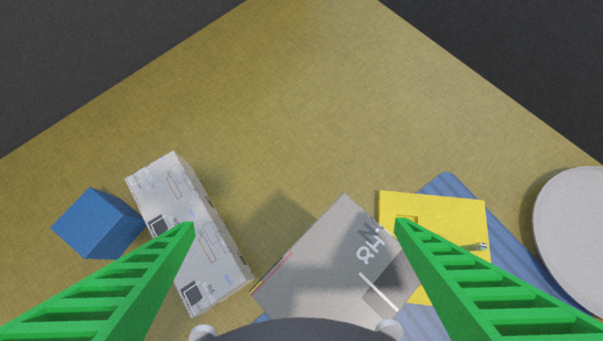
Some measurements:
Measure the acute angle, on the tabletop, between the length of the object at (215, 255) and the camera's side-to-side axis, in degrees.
56
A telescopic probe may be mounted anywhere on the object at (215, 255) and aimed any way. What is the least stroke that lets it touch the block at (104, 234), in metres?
0.013
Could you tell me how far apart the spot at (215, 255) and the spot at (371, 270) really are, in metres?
0.151
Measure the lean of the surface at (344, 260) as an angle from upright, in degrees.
90
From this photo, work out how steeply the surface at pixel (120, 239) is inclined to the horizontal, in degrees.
90
